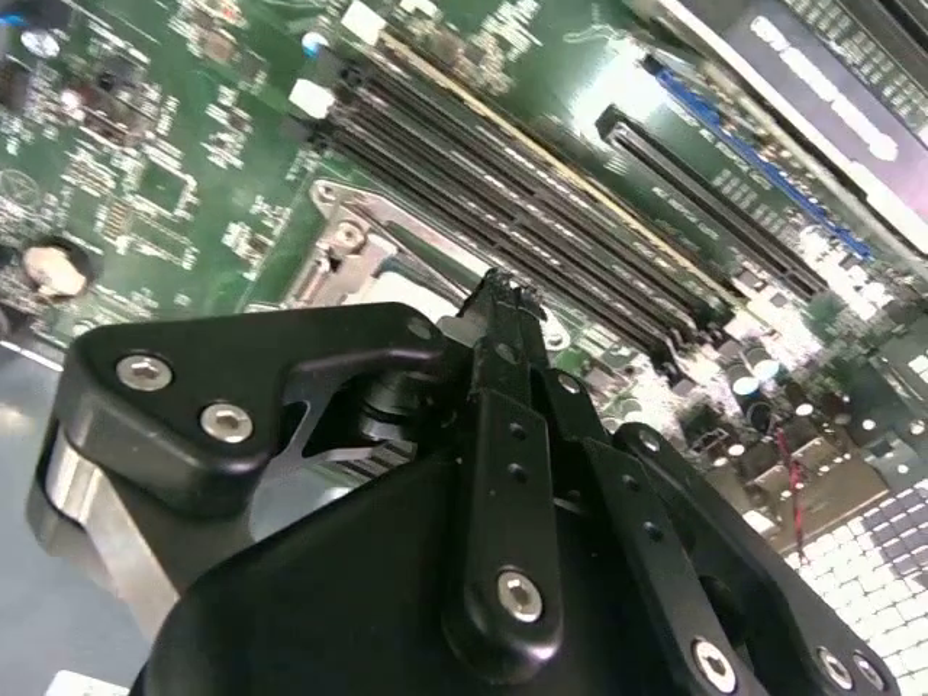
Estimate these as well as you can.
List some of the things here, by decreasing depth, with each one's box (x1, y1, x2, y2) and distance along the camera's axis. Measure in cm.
red wire: [776, 428, 806, 564]; 22.0 cm
green motherboard: [0, 0, 925, 420]; 17.6 cm

